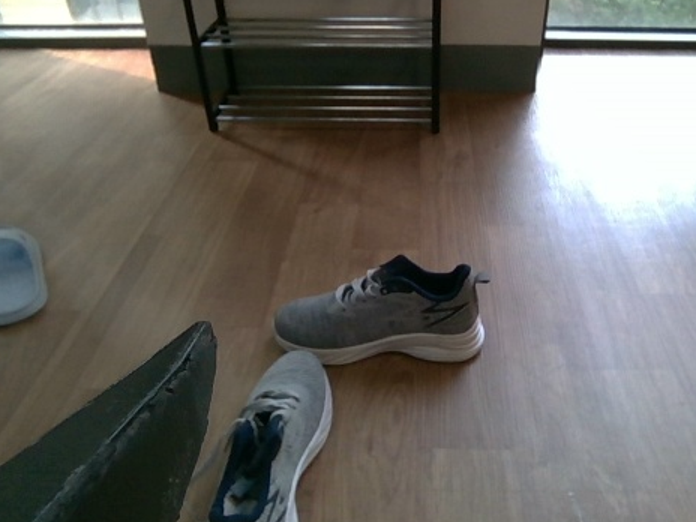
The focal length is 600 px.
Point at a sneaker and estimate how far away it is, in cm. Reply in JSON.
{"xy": [413, 311], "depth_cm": 72.3}
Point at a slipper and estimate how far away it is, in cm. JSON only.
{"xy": [3, 273], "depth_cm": 86.2}
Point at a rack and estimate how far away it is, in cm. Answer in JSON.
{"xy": [233, 105], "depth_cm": 141.4}
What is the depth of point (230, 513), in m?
0.503
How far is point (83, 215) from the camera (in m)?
1.036
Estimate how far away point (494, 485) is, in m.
0.618
